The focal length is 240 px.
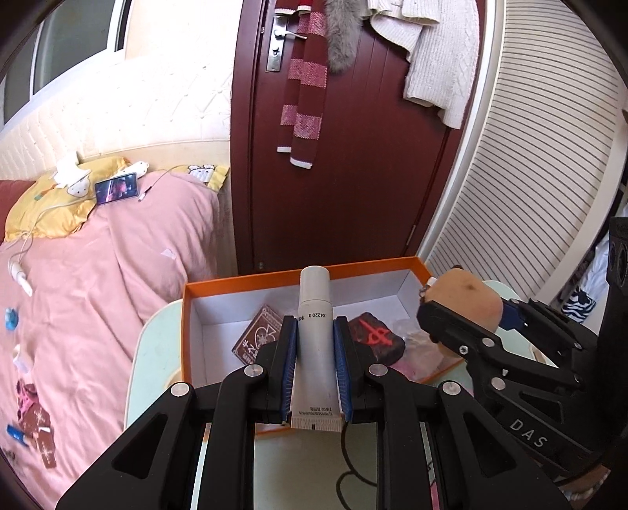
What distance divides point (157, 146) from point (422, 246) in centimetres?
114.0

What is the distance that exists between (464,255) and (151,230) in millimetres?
977

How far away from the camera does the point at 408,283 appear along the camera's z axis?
270mm

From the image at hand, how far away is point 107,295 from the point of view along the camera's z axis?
306mm

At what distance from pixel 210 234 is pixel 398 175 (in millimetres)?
667

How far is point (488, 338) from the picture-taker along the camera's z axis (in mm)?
94

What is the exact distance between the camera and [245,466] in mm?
42

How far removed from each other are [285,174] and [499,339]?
2.577 feet

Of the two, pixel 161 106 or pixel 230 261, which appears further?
pixel 230 261

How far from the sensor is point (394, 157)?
0.762 meters

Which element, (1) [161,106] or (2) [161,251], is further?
(1) [161,106]

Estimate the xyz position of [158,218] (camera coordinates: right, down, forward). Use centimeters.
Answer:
(-35.2, -10.3, 46.9)

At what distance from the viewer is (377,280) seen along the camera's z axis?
0.260 metres

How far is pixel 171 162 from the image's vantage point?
672 millimetres

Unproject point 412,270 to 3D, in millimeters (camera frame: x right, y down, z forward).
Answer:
(116, 8, 261)

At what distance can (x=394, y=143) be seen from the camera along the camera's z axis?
72.5 cm

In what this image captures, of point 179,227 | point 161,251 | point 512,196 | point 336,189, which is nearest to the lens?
point 161,251

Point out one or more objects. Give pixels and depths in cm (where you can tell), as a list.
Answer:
- brown card box [259,334]: 19.7 cm
- dark red door [353,177]: 80.3 cm
- pink bed [98,275]
- orange box [294,277]: 21.7 cm
- clear pink bag [416,353]
- dark red-marked block [377,334]: 21.1 cm
